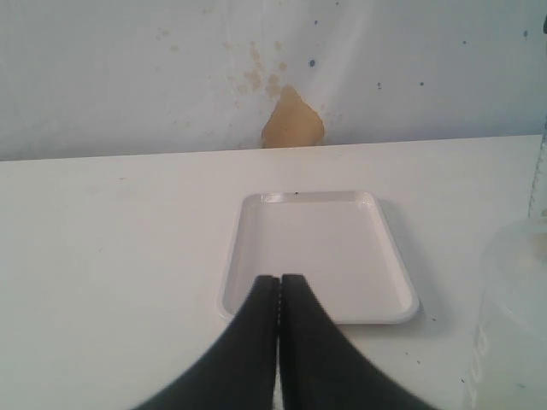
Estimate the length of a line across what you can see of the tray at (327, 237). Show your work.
Physical size ≈ 17.2 cm
Opposite edges: (229, 257), (399, 257)
Size in pixels = 399 - 229 = 170 px
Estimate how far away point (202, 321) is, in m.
0.38
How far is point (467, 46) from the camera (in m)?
0.66
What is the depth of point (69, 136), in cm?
73.8
